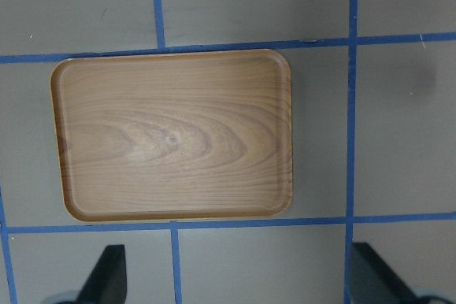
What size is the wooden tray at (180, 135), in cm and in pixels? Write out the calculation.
Real size ≈ 31.0 cm
Edge pixels: (57, 142), (290, 131)
Apparent size = √((290 - 57)² + (142 - 131)²) = 233 px
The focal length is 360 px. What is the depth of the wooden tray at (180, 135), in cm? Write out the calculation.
Distance = focal length · real size / apparent size = 360 · 31.0 / 233 = 47.9 cm
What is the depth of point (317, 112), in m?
0.477
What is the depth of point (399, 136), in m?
0.480
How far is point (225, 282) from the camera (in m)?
0.523
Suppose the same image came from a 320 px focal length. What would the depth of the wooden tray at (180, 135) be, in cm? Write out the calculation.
Distance = focal length · real size / apparent size = 320 · 31.0 / 233 = 42.6 cm
